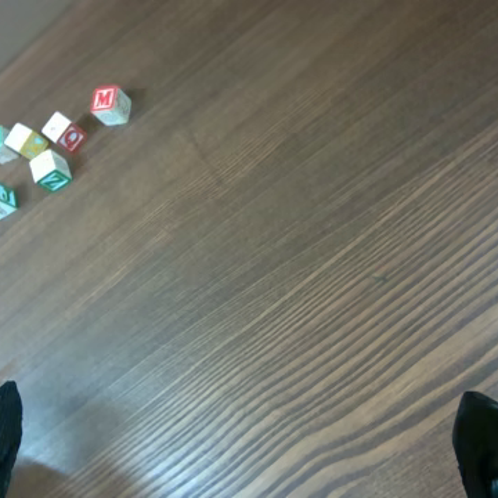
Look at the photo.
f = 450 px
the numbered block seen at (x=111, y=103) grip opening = 4 cm
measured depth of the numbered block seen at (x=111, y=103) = 48 cm
